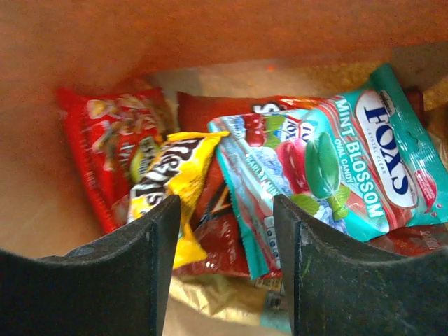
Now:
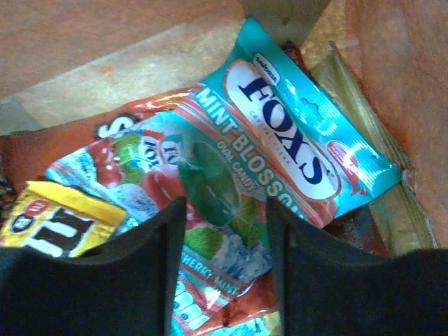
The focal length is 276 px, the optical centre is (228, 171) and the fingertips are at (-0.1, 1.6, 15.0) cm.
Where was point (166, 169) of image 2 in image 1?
[298, 143]
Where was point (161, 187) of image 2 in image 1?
[290, 156]
